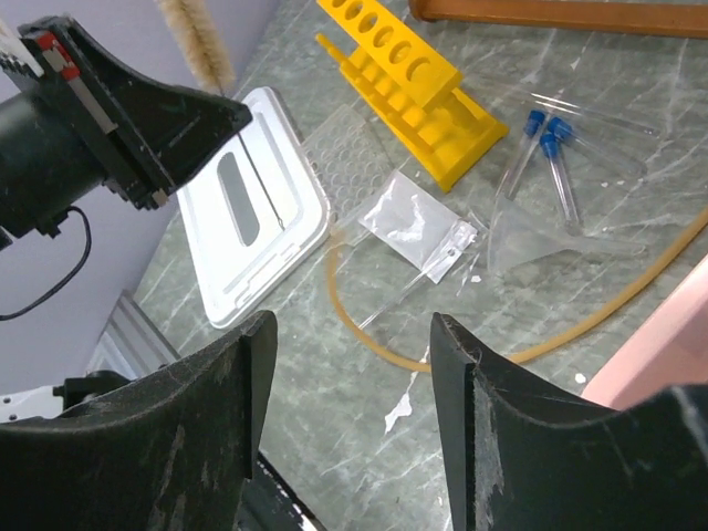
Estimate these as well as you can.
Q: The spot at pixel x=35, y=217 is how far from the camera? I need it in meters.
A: 0.25m
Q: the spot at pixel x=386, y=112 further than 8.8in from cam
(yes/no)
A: yes
